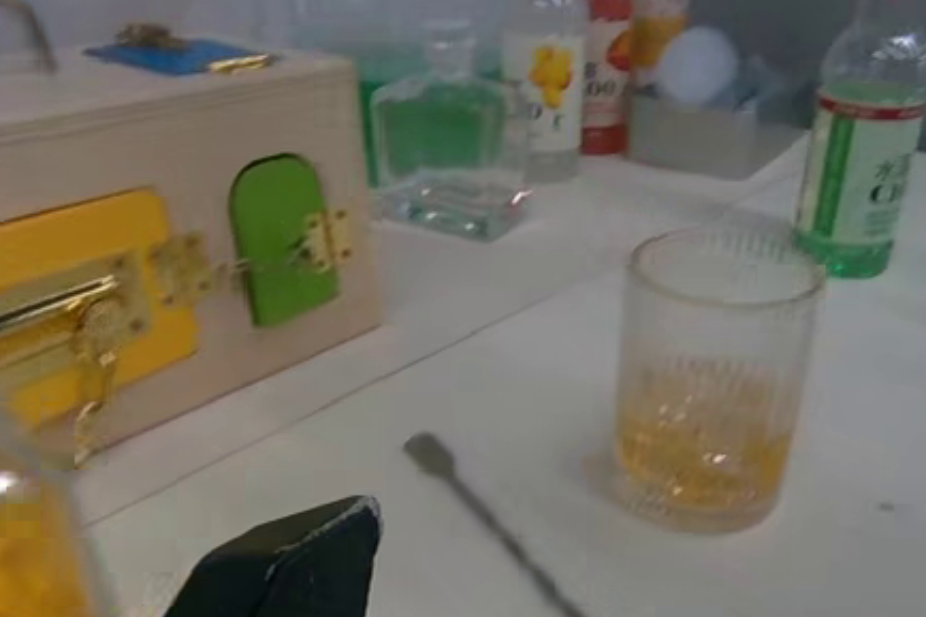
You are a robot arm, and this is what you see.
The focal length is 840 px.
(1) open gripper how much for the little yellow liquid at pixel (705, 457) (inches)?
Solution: Maybe 2.5 in.
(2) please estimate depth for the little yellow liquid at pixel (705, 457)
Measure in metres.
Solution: Approximately 0.304 m.
